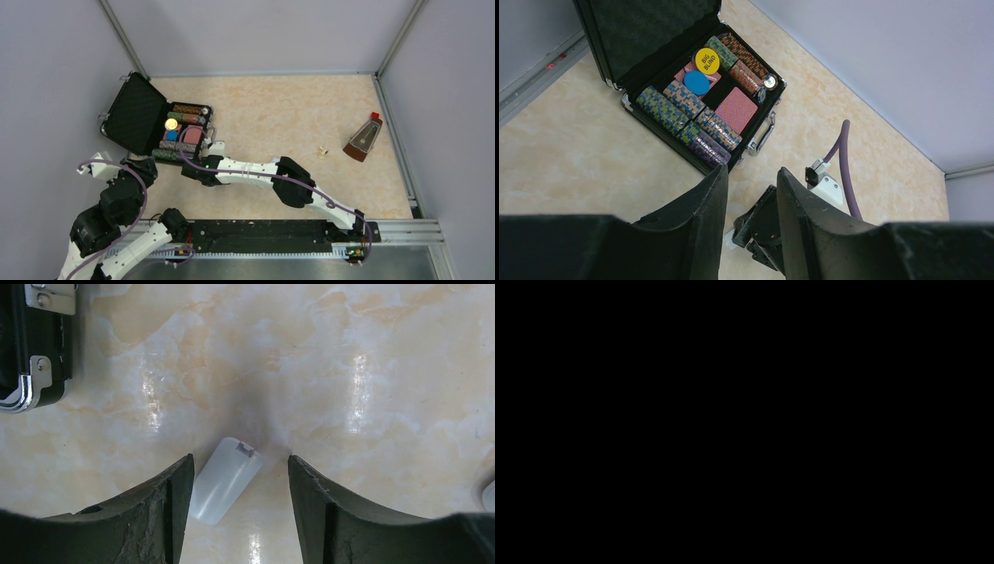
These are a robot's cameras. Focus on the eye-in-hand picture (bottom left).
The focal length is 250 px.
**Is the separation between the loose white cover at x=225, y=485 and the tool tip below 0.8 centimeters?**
no

